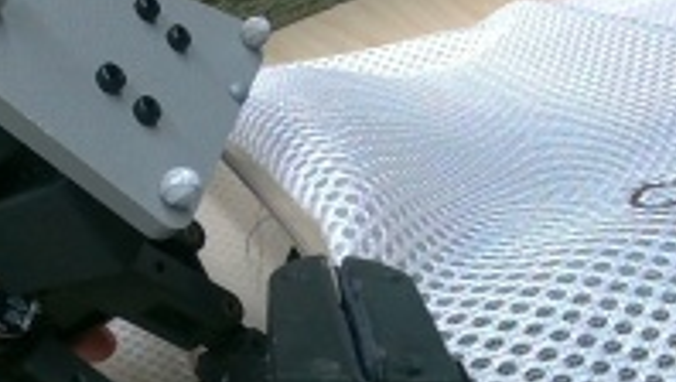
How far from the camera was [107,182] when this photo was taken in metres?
0.096

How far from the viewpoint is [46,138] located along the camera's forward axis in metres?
0.092

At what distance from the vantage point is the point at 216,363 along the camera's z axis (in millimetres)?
195

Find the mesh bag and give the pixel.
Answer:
(602, 206)

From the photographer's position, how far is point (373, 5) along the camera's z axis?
1.207 feet

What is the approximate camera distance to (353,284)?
0.349 feet

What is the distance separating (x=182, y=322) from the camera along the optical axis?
184mm

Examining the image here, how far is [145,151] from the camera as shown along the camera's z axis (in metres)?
0.104
